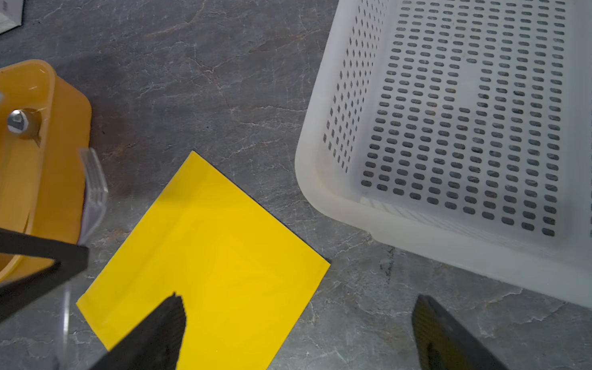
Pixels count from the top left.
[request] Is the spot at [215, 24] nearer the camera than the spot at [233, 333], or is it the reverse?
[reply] spot at [233, 333]
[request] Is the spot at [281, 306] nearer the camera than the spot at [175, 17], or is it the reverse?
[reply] spot at [281, 306]
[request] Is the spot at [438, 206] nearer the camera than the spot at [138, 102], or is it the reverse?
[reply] spot at [438, 206]
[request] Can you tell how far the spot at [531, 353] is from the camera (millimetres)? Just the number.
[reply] 229
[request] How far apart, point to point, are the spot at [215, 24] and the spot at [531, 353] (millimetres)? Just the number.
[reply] 474
